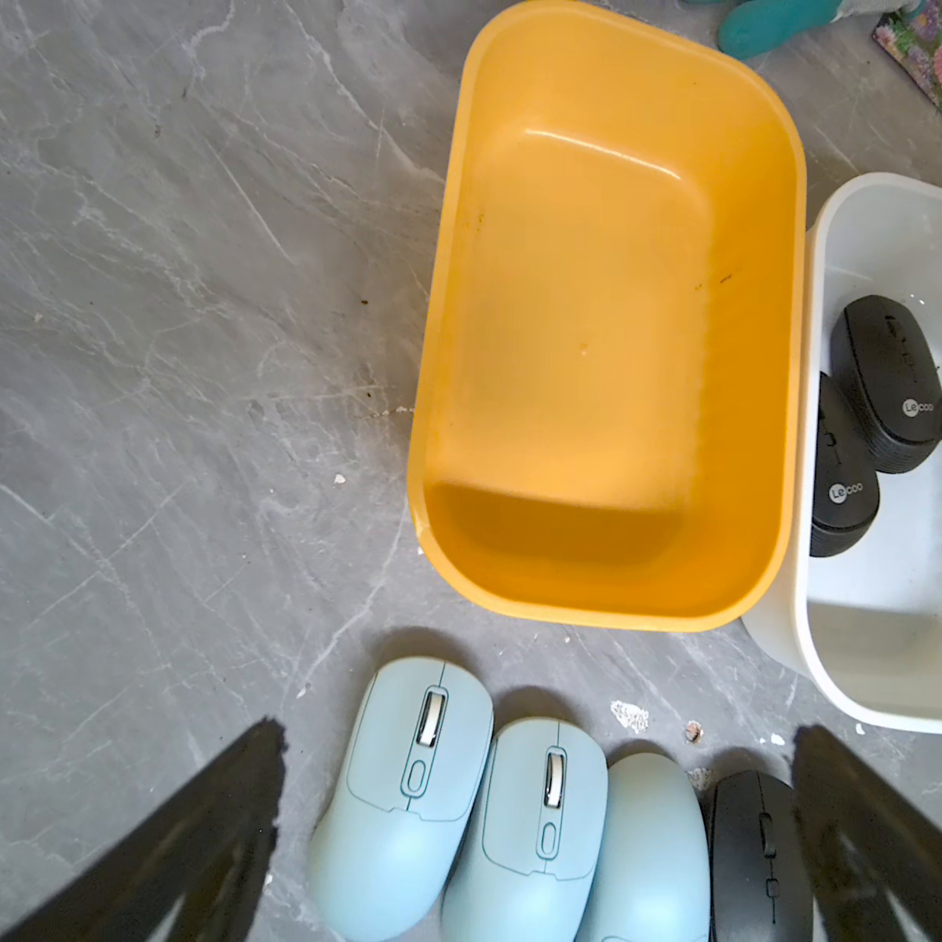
[request] What is the remaining forward travel for the fingers to reach the yellow bin at <606, 400>? [inches]
[reply] 7.9in
[request] How much does the wrist need to advance for the fingertips to be even with the light blue mouse at <392, 826>? [inches]
[reply] 2.3in
[request] Tell me how much farther the gripper must advance to line up with the white bin at <930, 626>. [inches]
[reply] 6.6in
[request] What distance is the black mouse at <878, 345> from the camera at? [inches]
[reply] 11.2in
[request] Determine the lateral and vertical displacement of the end effector required to align it with the black mouse at <878, 345> in the tool frame. [inches]
[reply] 7.4in right / 0.4in up
